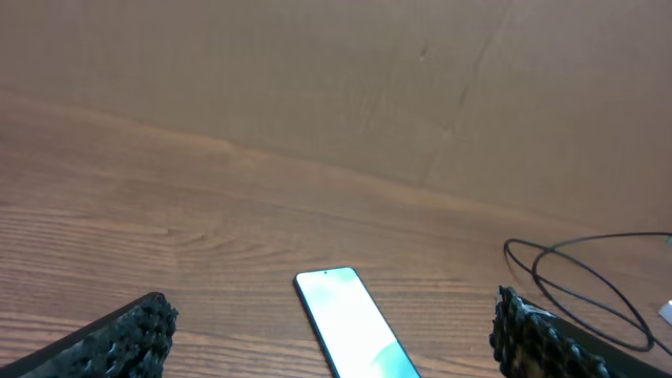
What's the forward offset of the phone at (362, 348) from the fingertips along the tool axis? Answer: 143 millimeters along the approach axis.
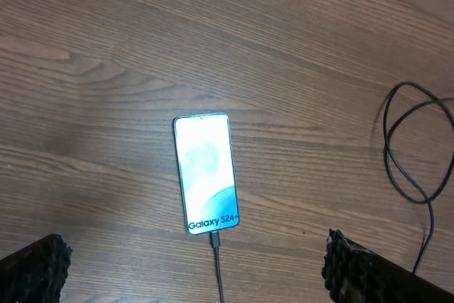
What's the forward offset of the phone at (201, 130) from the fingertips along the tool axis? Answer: 267 millimeters along the approach axis.
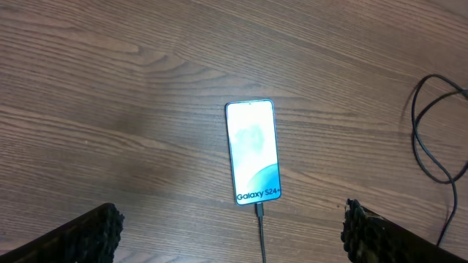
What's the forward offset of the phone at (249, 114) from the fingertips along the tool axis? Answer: 265 millimeters along the approach axis.
